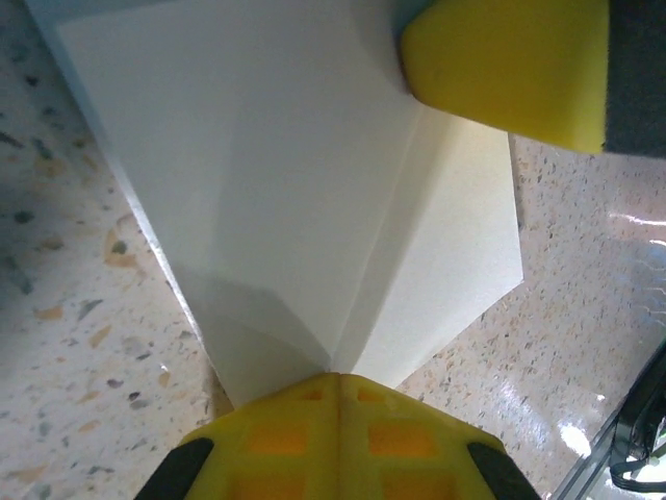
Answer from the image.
Query: Between the spot at pixel <563, 152> and the spot at pixel <603, 350>, what's the distance? Use m. Just the number.
Result: 0.147
Query: The spot at pixel <603, 350> or the spot at pixel <541, 95>, farther from camera?
Result: spot at pixel <603, 350>
Query: What's the z-distance of the spot at pixel <555, 293> from the camera? Use m. Just the number.
Result: 0.166
Query: Which is closest to the camera between the spot at pixel <597, 118> and the spot at pixel <607, 404>?
Result: spot at pixel <597, 118>
Query: Based on this photo, what's the distance between the spot at pixel <541, 95> and the spot at pixel <597, 118>? Use m. Just the number.
Result: 0.009
Query: please estimate depth for the spot at pixel <563, 152>
Use m. Just the number.
Result: 0.142
Query: How far does the camera sit from the spot at pixel <218, 188>? Use m. Just the number.
Result: 0.066
